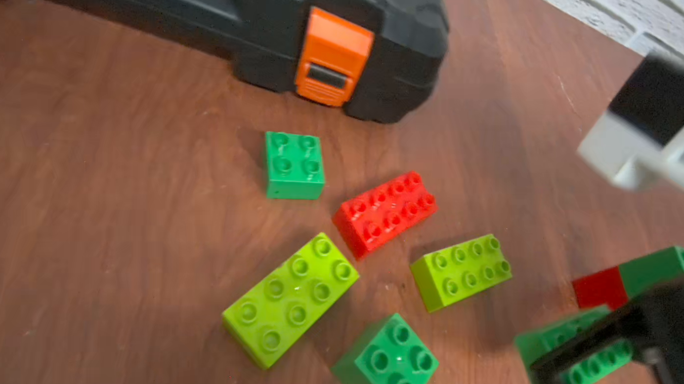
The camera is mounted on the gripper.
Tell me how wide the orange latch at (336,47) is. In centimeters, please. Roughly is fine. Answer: Around 4 centimeters across.
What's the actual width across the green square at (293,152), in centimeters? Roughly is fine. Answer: Just about 3 centimeters.
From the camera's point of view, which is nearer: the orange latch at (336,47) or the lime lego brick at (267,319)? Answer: The lime lego brick is nearer the lens.
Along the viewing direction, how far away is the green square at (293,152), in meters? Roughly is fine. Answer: Maybe 0.20 meters.
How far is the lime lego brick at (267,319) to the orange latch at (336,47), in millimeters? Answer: Best guess: 145 millimeters.
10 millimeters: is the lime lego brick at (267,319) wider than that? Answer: yep
